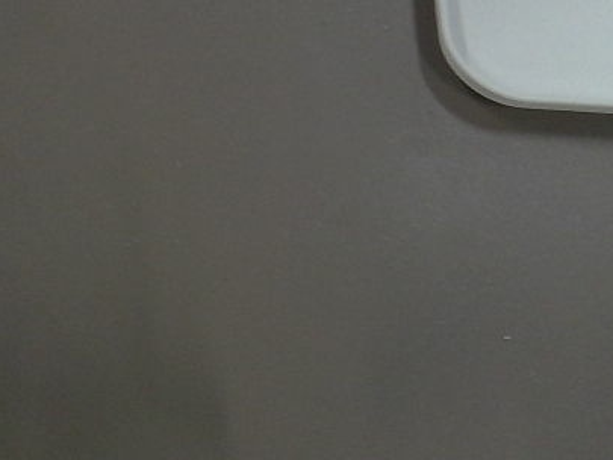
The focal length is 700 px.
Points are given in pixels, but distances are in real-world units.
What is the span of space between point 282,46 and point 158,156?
76 mm

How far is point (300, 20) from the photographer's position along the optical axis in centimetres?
31.4

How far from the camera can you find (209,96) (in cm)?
29.3

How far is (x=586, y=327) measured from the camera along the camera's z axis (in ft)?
0.934

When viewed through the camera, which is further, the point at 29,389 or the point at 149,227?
the point at 149,227

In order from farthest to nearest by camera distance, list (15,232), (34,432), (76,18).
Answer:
(76,18)
(15,232)
(34,432)

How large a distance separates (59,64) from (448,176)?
6.65 inches

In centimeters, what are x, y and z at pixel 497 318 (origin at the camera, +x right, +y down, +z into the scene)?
(7.4, 3.4, 28.0)

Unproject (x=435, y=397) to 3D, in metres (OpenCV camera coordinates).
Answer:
(0.047, 0.062, 0.265)

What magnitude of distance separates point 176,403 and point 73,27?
0.536ft

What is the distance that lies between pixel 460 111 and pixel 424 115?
0.66 inches

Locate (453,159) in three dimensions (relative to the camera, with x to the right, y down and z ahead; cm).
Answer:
(6.2, -3.0, 30.2)

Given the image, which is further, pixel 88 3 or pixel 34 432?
pixel 88 3

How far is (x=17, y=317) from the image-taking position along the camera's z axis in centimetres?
24.9

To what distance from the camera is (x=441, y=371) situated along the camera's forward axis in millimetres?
268

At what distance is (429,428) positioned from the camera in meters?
0.260

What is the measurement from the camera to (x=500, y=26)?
328mm

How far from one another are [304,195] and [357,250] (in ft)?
0.100

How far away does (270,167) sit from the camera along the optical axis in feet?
0.939

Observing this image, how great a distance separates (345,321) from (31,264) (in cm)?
12.0

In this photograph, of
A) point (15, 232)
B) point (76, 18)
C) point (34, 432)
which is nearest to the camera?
point (34, 432)

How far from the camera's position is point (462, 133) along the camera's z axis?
1.007 ft

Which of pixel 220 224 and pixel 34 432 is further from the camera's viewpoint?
pixel 220 224
